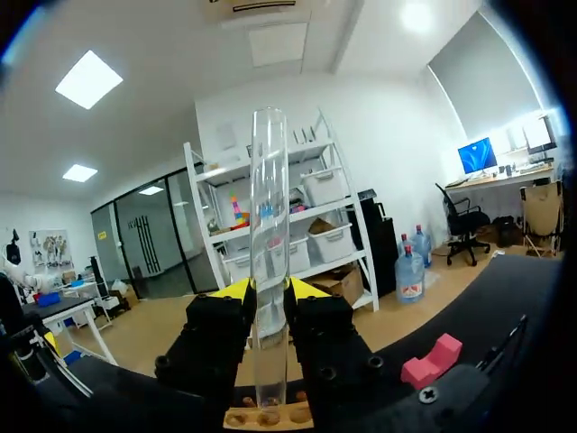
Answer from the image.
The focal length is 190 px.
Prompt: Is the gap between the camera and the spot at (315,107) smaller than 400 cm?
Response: Yes

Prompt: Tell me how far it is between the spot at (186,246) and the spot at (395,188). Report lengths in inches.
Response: Just about 132.4 in.

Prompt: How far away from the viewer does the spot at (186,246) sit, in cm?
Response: 313.8 cm.

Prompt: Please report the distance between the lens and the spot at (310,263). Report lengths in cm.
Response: 137.7 cm from the camera.

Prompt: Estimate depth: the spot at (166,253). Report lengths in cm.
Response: The spot at (166,253) sits about 312.2 cm away.

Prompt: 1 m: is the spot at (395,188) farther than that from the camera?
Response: Yes

